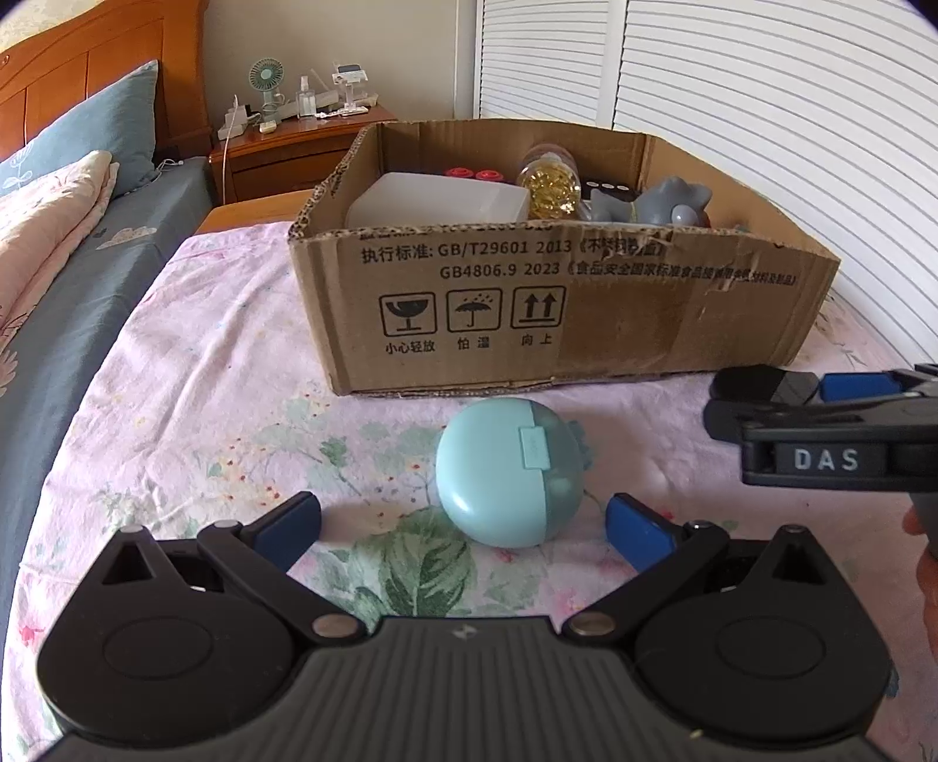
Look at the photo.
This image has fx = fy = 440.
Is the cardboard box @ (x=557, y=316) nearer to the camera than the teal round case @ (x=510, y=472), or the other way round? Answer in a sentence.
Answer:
Comparing the teal round case @ (x=510, y=472) with the cardboard box @ (x=557, y=316), the nearer to the camera is the teal round case.
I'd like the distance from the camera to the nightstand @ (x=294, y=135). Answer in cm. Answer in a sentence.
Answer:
The estimated depth of the nightstand @ (x=294, y=135) from the camera is 83.3 centimetres.
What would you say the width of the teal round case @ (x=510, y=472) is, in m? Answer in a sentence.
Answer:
From the image, the width of the teal round case @ (x=510, y=472) is estimated at 0.049 metres.
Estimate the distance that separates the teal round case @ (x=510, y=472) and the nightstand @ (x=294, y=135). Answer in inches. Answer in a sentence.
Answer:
The teal round case @ (x=510, y=472) and the nightstand @ (x=294, y=135) are 40.3 inches apart.
